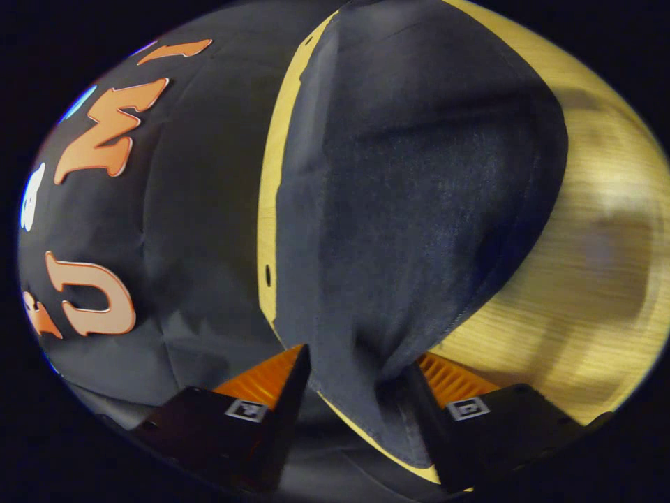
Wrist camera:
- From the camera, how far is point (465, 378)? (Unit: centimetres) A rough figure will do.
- Estimated at 6 cm.
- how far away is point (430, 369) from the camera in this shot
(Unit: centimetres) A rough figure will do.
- The depth is 8 cm.
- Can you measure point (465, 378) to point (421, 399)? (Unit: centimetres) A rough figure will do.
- I'd say 2 cm.
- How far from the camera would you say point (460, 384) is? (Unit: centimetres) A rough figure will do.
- I'd estimate 6 cm.
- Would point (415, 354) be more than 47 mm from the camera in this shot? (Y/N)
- Y.
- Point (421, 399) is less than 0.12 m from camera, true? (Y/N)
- Y.
